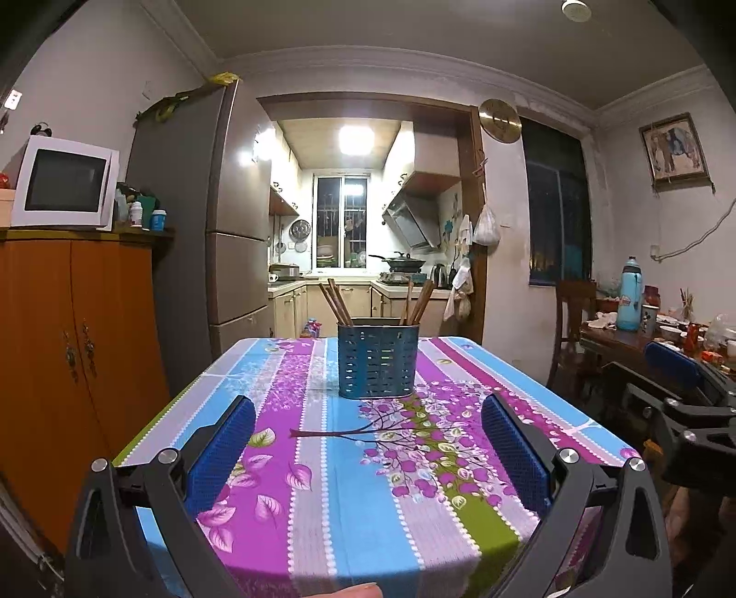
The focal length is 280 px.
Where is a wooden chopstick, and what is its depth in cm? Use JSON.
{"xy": [428, 287], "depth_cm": 52.6}
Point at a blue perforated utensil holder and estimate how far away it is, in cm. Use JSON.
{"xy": [376, 352], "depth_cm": 49.6}
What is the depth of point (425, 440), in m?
0.38
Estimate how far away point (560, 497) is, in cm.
4.8
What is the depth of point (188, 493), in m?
0.06
